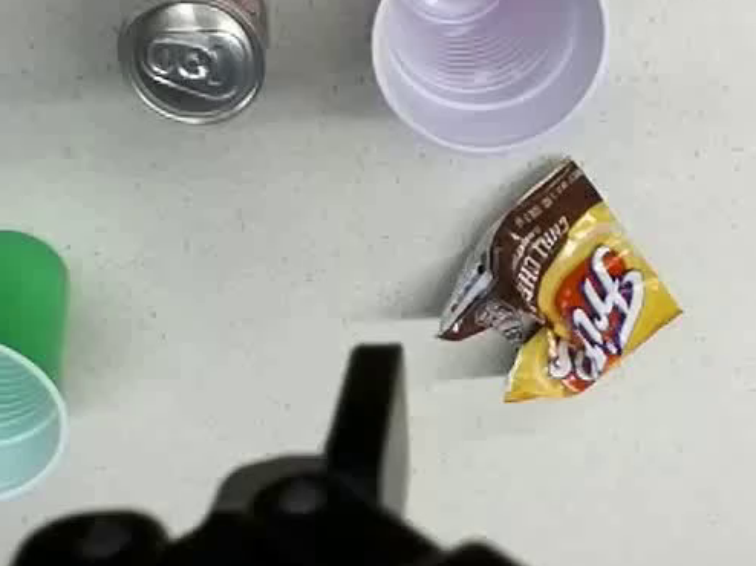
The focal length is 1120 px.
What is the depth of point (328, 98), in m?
0.559
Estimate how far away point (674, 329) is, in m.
0.663
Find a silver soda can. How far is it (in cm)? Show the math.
Position in the image: (198, 26)
Edge pixels: (131, 13), (266, 32)
Size in the image = √((266 - 131)² + (32 - 13)²) = 136 px
Physical size ≈ 4.9 cm
Distance = focal length × physical size / size in the image = 1120 × 4.9 / 136 = 40.4 cm
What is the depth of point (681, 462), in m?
0.720
